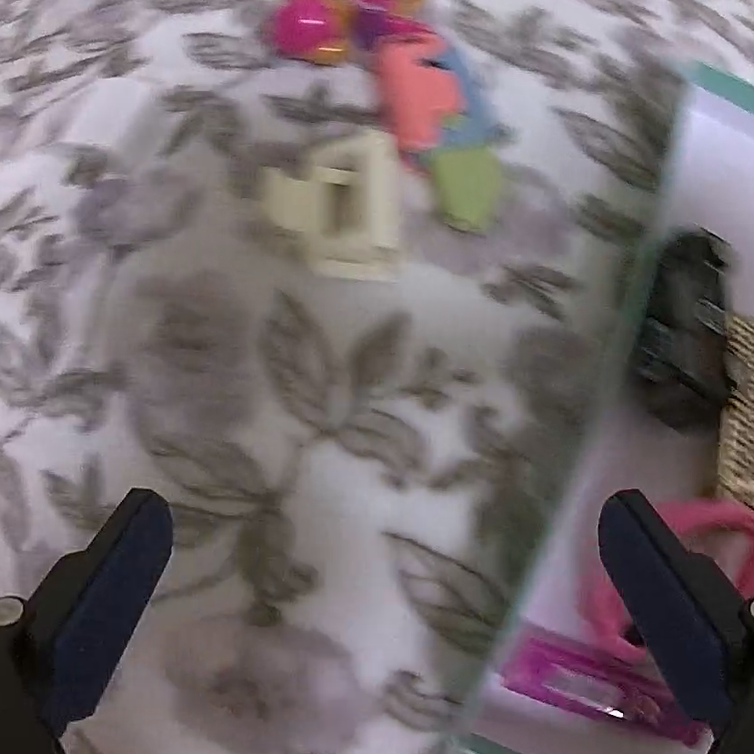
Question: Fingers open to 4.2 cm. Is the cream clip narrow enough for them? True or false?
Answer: False

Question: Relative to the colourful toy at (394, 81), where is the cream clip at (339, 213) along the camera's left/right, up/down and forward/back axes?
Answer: Left: 2.1 cm, then down: 6.8 cm, then back: 2.9 cm

